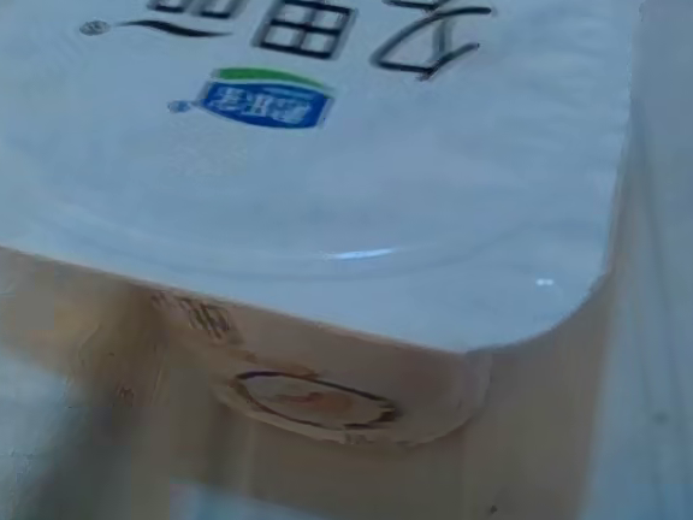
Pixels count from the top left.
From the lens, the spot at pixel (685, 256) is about 4.8 in away.
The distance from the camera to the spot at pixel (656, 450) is 4.3 in.
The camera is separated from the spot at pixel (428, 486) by 4.4 in.
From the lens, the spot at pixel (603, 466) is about 4.3 in away.
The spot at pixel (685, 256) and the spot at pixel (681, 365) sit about 0.7 in from each other.
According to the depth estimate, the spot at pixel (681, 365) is 4.5 in from the camera.
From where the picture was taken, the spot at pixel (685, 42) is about 5.6 in away.
